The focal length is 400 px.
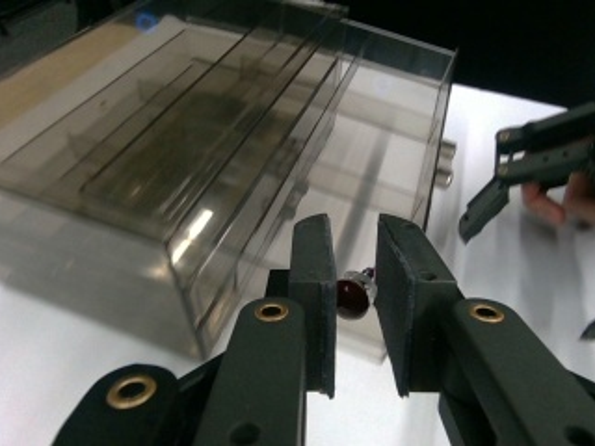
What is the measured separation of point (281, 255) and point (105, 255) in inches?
4.75

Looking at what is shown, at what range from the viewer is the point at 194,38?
1.103 ft

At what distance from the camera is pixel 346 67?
0.316 metres

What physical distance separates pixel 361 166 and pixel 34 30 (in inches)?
75.21

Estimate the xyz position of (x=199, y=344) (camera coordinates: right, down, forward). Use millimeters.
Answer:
(-48, 60, 200)

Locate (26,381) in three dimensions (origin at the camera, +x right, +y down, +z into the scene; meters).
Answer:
(-0.136, 0.080, 0.207)

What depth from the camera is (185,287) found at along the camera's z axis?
16.3cm

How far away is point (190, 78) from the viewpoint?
0.348 m

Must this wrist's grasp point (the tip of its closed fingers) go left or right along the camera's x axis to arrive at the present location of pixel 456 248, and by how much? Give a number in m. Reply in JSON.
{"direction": "right", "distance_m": 0.095}

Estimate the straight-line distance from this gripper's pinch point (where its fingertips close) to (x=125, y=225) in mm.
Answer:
84

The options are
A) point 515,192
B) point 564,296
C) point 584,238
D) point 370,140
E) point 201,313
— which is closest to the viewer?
point 201,313

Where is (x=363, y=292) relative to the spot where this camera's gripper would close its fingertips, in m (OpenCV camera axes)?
(-0.001, 0.010, -0.019)

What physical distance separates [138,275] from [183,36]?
24.1cm

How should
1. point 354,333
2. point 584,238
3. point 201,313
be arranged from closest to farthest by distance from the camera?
point 354,333, point 201,313, point 584,238

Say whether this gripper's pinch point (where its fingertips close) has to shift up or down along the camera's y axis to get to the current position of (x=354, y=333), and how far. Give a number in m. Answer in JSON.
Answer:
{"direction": "down", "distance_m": 0.037}

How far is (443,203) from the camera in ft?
0.995

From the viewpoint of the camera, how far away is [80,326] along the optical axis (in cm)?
22.8

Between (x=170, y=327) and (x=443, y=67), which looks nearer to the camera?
(x=170, y=327)

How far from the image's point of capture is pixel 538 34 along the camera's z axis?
99.0 centimetres

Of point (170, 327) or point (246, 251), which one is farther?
point (246, 251)

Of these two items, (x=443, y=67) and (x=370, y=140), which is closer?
(x=443, y=67)

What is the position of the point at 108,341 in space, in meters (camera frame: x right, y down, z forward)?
(-0.102, 0.064, 0.222)

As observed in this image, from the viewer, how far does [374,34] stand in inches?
11.38

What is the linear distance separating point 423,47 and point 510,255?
0.523 feet

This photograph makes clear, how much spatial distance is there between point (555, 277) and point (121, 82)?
0.325 meters

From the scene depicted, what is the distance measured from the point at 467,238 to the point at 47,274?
230 millimetres

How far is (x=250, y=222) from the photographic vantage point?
0.723 ft
